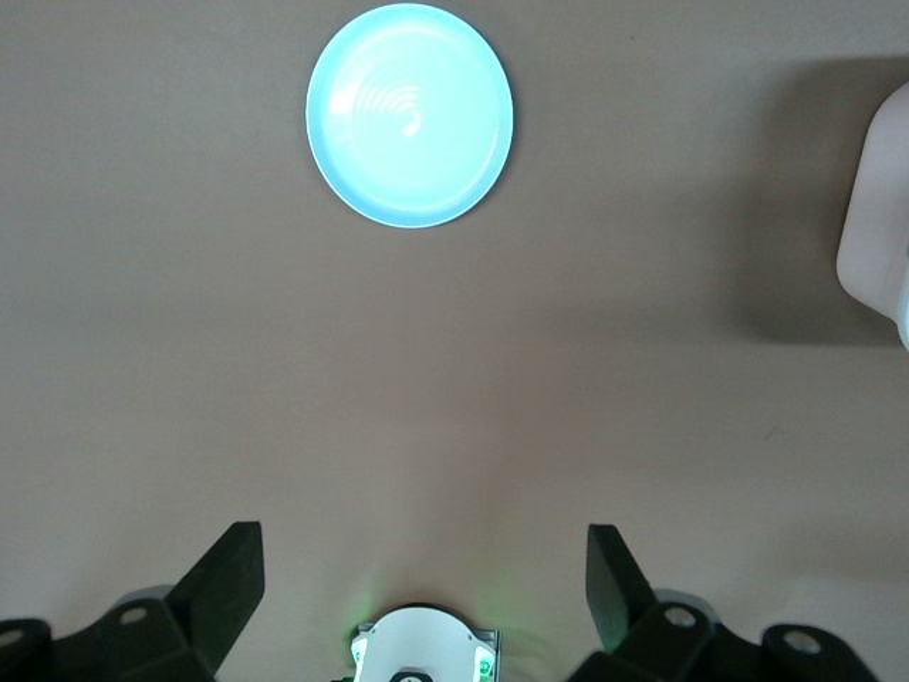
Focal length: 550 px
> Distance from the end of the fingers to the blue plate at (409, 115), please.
425 mm
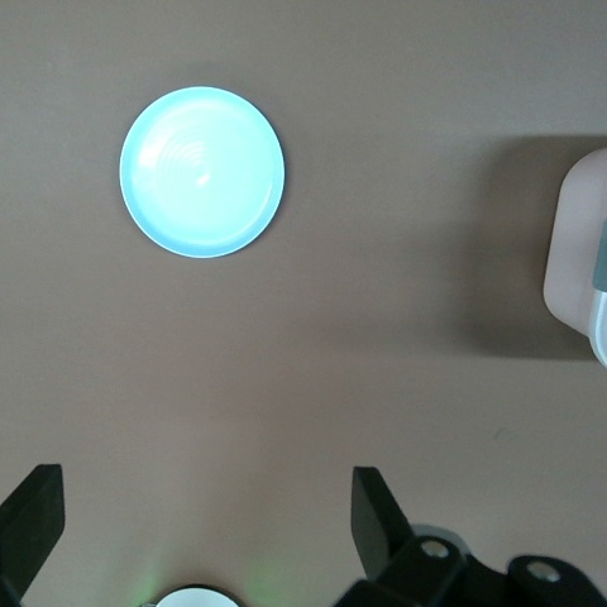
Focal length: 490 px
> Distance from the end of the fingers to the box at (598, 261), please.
432 mm
